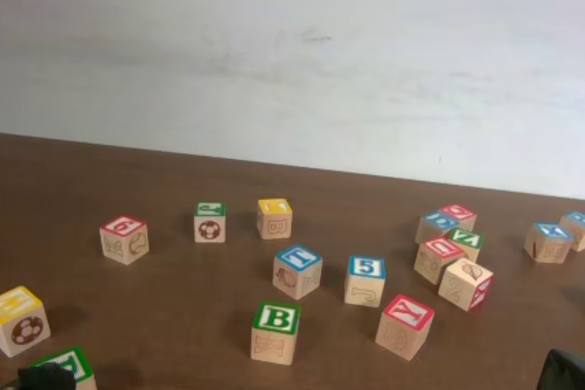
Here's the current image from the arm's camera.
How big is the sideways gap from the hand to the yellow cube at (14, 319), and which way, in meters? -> 0.187 to the left
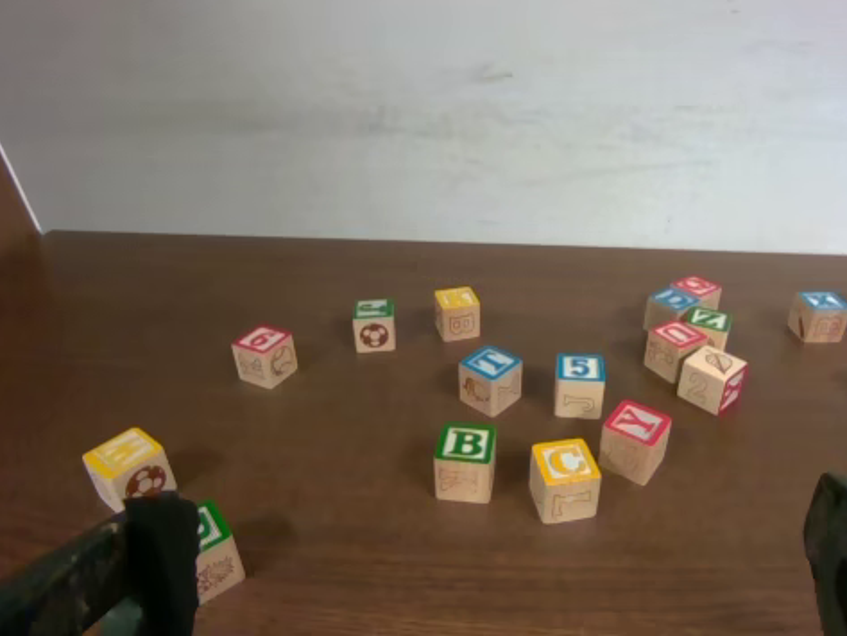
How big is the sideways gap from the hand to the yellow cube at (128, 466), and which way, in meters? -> 0.187 to the left
